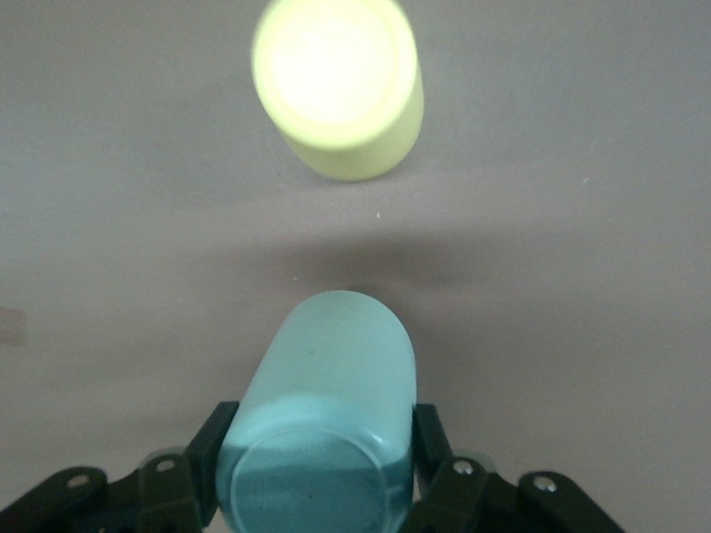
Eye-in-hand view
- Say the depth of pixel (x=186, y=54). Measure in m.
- 0.22 meters
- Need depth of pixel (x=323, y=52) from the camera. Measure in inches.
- 6 inches
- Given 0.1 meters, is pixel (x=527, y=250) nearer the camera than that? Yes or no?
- No
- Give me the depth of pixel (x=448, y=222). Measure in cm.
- 23 centimeters
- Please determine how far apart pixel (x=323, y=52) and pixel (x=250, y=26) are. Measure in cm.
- 10 centimeters
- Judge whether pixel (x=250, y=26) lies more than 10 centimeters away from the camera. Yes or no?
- Yes
